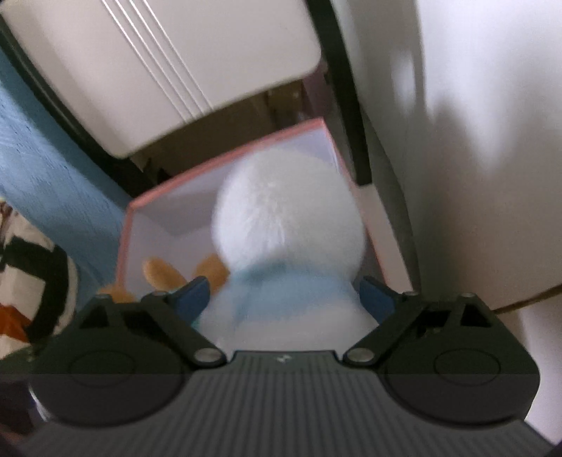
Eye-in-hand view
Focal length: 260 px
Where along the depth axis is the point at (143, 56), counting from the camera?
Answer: Approximately 188 mm.
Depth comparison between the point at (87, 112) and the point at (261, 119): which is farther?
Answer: The point at (261, 119).
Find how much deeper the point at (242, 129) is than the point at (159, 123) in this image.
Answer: Approximately 501 mm.
